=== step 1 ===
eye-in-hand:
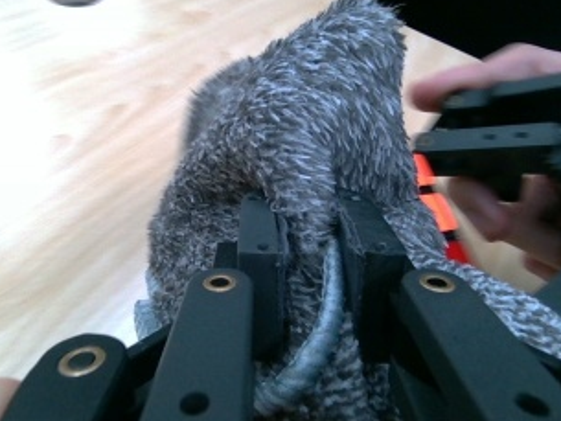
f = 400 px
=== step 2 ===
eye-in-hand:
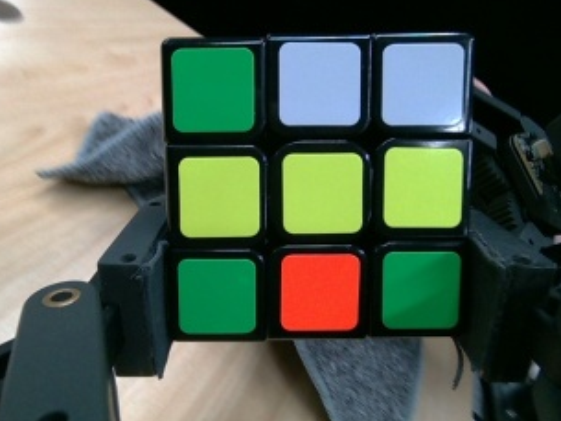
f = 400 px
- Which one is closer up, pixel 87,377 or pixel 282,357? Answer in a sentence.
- Pixel 87,377 is nearer.
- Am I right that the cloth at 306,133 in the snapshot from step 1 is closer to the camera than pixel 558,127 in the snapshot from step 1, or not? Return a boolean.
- true
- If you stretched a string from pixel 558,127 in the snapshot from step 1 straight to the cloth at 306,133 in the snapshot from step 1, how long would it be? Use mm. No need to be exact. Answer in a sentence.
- I get 105 millimetres.
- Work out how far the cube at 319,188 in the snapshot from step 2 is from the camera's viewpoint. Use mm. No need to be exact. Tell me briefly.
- 82 millimetres or so.
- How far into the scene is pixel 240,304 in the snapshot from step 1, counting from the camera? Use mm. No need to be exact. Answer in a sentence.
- It's about 67 millimetres away.
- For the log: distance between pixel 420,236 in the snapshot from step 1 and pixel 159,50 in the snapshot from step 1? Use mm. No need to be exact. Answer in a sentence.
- It's about 312 millimetres.
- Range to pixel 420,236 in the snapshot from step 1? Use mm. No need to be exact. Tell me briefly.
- Estimated at 107 millimetres.
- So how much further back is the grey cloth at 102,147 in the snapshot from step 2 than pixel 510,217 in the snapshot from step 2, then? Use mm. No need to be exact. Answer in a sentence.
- The gap is 69 millimetres.
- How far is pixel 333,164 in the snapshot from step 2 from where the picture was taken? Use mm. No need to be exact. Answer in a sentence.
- I'd estimate 82 millimetres.
